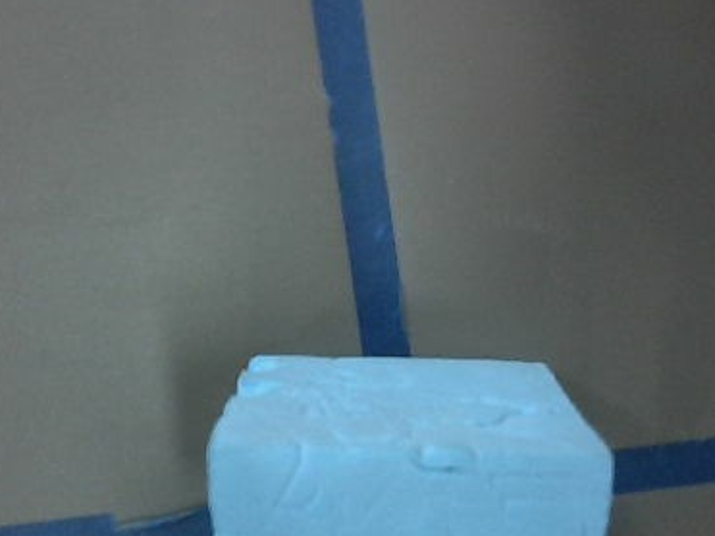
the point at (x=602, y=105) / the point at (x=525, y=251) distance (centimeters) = 3.2
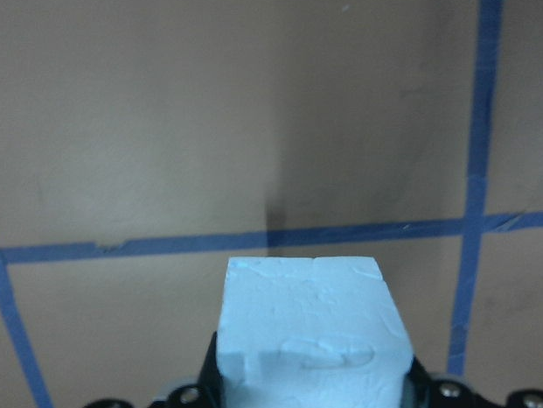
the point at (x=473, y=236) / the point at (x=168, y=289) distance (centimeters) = 16.1
